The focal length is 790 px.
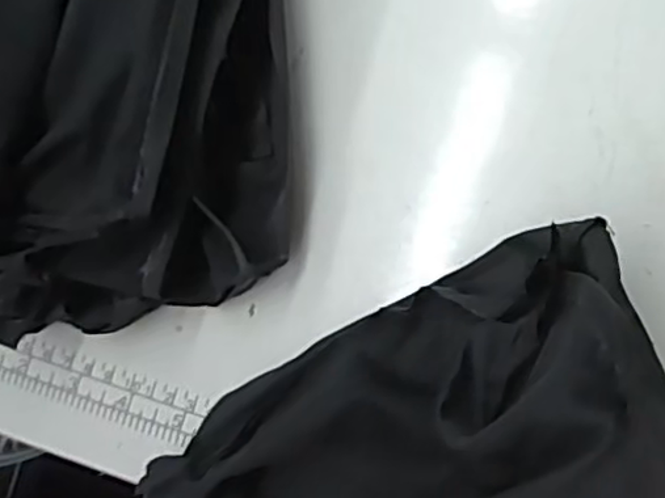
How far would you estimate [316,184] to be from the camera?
0.34 metres

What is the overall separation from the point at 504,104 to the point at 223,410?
0.17m

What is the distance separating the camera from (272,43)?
34.4 centimetres

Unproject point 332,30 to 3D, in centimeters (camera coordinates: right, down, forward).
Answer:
(0.3, -8.8, 34.3)

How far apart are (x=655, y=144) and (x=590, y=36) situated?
0.169 ft

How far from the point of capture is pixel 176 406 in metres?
0.35

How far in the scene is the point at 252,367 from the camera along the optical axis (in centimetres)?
33.2

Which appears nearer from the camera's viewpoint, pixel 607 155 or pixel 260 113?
pixel 607 155

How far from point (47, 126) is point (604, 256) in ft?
0.69

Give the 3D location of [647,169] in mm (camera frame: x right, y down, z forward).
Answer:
(123, -32, 295)

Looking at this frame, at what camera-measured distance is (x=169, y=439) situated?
342 mm

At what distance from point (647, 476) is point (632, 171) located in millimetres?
147

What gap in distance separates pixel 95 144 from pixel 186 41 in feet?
0.16

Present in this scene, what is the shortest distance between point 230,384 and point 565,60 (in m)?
0.19

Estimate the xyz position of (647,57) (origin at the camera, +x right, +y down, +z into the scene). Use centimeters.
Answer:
(12.5, -7.6, 30.3)

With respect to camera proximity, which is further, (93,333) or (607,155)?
(93,333)

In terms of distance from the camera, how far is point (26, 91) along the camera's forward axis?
31.8 centimetres

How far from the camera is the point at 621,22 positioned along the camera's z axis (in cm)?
30.8

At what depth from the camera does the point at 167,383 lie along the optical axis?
0.35 m

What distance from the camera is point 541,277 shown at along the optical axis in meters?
0.23
